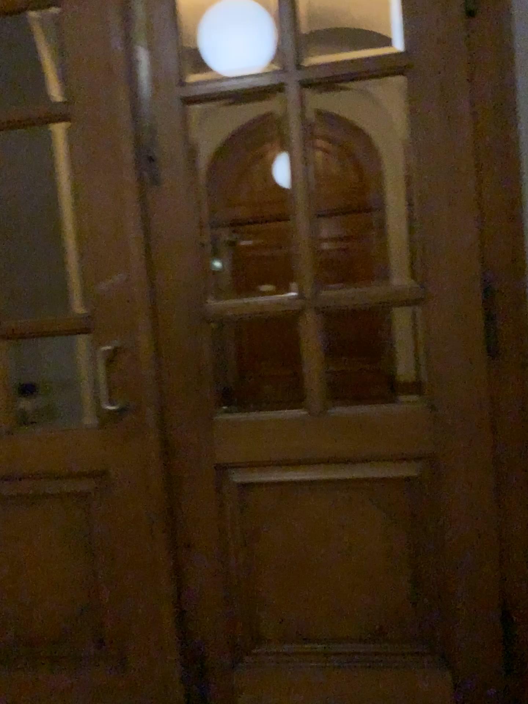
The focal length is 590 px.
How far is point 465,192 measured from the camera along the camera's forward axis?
179 cm

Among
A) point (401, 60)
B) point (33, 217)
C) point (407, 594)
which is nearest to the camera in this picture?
point (401, 60)

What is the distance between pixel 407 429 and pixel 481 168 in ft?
2.73

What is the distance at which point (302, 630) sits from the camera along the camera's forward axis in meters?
1.96

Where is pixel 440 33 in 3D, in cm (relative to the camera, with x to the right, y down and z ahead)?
(53, -93, 175)

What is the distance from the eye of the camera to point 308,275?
1854 millimetres

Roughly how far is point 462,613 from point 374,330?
0.94 m

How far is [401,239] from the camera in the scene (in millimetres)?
1811

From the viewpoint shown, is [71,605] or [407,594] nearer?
[407,594]

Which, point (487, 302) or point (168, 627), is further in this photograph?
point (168, 627)

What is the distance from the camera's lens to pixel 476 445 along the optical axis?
1.83 meters

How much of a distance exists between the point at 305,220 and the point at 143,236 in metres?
0.54

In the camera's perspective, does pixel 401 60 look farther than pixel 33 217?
No

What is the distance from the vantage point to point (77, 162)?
6.24ft

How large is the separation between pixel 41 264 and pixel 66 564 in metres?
1.05

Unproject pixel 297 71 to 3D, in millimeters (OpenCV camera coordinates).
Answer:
(104, -832, 1797)

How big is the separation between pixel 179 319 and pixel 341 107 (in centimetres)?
85

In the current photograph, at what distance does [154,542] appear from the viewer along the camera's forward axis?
6.50 feet

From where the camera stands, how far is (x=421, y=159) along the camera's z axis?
1787 millimetres

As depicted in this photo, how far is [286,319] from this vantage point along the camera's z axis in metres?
1.93

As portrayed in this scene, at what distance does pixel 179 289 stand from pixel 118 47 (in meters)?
0.79

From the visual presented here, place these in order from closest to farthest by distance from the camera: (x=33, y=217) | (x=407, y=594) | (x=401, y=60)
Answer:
(x=401, y=60), (x=407, y=594), (x=33, y=217)

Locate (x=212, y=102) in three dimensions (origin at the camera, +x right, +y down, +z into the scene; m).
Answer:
(-0.17, -0.79, 1.91)
